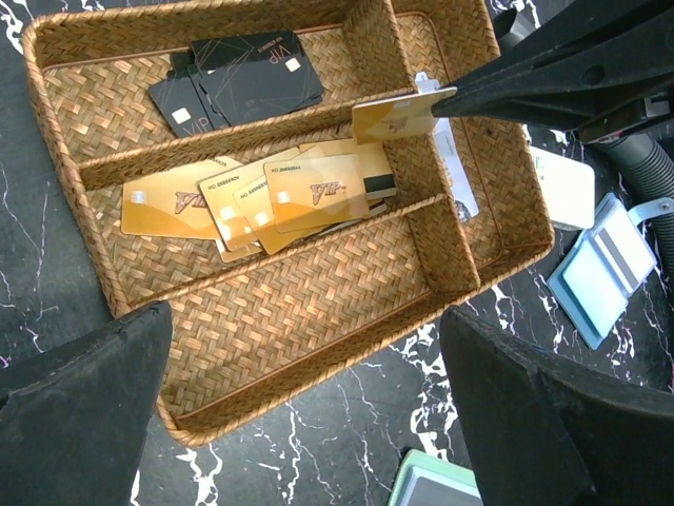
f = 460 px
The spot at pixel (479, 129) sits 43.6 cm from the camera.
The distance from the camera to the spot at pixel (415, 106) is 25.3 cm.
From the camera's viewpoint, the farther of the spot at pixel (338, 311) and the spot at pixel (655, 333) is the spot at pixel (655, 333).
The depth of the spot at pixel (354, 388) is 37.6 cm.
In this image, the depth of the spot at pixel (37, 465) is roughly 7.4 cm.
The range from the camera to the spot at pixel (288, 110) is 35.3 cm.
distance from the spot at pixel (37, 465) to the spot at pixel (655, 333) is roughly 67.8 cm
